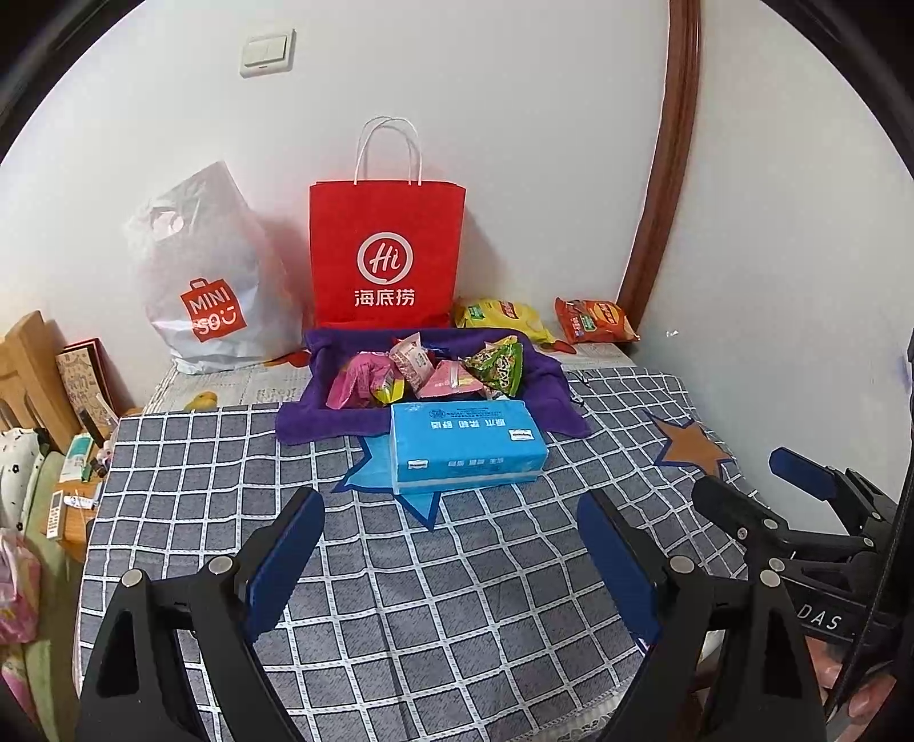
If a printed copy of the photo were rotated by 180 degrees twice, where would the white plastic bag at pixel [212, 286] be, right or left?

Left.

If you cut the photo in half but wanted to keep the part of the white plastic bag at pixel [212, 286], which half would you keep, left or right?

Left.

